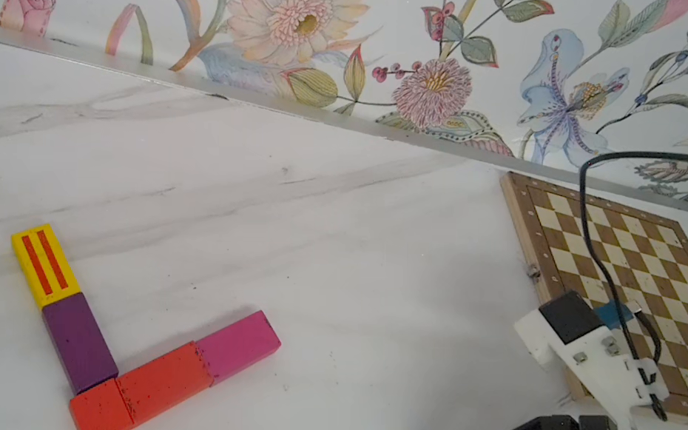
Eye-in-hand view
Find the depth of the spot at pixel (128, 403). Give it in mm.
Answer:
283 mm
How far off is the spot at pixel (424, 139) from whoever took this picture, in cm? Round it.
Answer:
65 cm
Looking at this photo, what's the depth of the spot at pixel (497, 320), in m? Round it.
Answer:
0.50 m
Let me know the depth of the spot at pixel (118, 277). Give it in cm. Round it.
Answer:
34 cm
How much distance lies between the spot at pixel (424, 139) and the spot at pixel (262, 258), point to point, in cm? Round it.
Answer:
31 cm
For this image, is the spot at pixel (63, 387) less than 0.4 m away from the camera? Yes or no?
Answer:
yes
